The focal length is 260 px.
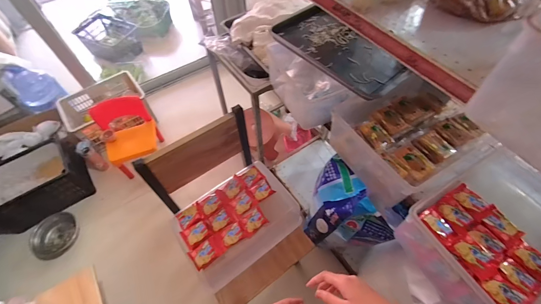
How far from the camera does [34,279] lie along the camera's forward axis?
135.2 centimetres

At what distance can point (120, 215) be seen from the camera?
4.869 ft

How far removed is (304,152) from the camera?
1.419 m

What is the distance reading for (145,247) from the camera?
145.3 cm

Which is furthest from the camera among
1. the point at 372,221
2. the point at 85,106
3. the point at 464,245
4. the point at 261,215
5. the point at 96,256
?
the point at 85,106

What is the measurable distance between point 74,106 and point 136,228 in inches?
33.72

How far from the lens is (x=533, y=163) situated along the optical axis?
35.4 centimetres

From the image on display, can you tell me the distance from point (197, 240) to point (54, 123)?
4.586 ft

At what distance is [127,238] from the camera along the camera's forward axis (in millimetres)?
1456

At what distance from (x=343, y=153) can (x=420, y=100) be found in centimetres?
35.5

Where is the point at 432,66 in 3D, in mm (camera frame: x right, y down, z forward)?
(297, -157, 478)

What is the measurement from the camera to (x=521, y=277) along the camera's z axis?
1.894 feet

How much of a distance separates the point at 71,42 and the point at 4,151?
100.1 centimetres

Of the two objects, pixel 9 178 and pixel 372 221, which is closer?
pixel 372 221

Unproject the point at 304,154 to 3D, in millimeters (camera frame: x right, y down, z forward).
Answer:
(183, 14, 1415)

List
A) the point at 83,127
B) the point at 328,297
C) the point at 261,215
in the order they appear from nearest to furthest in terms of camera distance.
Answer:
the point at 328,297 → the point at 261,215 → the point at 83,127

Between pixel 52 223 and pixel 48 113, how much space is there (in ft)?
2.560

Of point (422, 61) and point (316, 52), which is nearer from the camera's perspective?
point (422, 61)

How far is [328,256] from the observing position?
3.873ft

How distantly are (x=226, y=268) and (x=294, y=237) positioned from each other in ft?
0.893

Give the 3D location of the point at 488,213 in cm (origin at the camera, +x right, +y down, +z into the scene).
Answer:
(55.0, 15.5, 65.5)

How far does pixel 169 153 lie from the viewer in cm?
78.3

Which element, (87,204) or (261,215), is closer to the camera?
(261,215)
